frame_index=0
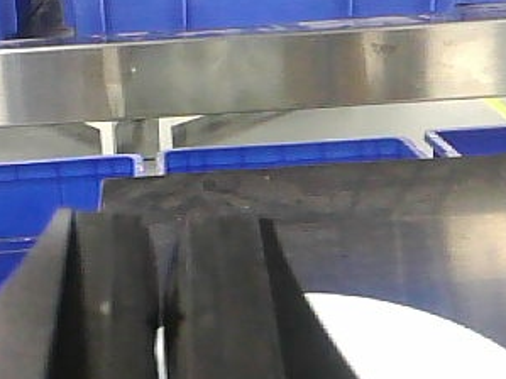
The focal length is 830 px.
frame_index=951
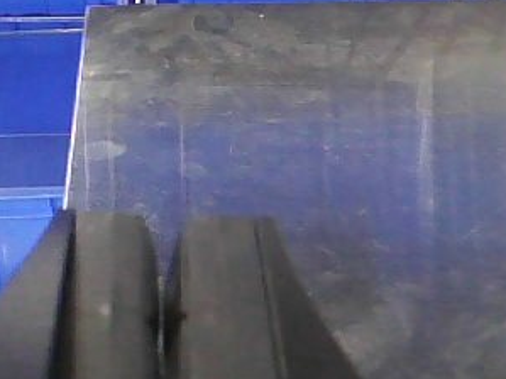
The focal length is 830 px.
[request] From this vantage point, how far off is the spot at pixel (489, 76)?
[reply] approximately 53.9 cm
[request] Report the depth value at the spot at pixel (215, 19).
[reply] approximately 57.2 cm
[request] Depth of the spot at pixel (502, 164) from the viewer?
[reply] approximately 47.3 cm
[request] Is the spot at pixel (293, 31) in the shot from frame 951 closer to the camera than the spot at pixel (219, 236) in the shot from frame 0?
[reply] no
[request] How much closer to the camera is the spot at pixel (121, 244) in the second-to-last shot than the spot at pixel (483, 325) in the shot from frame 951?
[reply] 27.8 cm
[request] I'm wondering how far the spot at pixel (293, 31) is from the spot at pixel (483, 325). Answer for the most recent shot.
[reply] approximately 25.2 cm
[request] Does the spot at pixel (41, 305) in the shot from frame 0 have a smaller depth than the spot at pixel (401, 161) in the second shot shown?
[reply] yes
